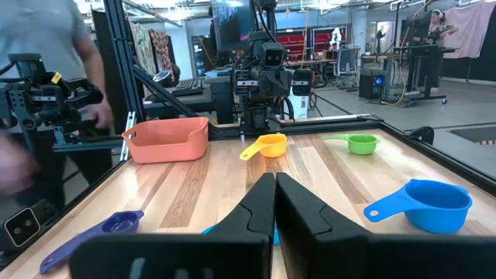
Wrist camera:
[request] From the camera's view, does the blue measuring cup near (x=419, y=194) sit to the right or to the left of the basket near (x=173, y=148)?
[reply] right
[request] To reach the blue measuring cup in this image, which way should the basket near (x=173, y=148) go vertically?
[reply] down
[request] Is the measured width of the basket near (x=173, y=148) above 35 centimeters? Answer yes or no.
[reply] no
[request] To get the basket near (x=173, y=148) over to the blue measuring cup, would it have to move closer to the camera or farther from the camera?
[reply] closer
